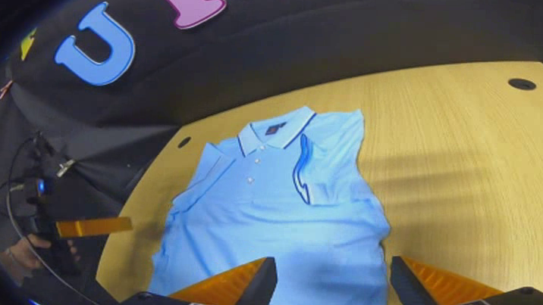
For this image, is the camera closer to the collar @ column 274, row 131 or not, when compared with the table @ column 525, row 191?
No
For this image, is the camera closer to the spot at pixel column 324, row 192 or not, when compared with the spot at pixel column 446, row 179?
No
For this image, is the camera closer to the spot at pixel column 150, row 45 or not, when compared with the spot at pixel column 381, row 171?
No
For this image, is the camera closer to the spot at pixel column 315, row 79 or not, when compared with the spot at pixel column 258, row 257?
No
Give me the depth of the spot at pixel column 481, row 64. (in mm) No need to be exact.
Around 385 mm
